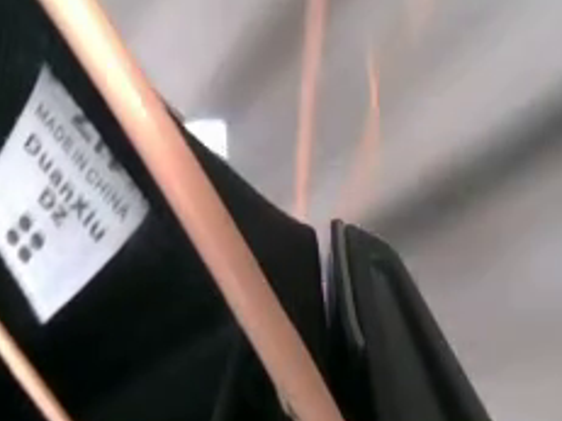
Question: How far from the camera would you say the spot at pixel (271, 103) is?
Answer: Looks like 1187 millimetres.

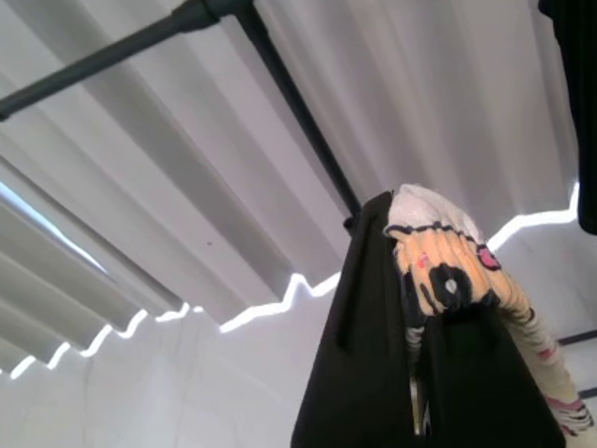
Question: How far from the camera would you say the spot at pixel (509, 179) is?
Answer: Looks like 1280 millimetres.

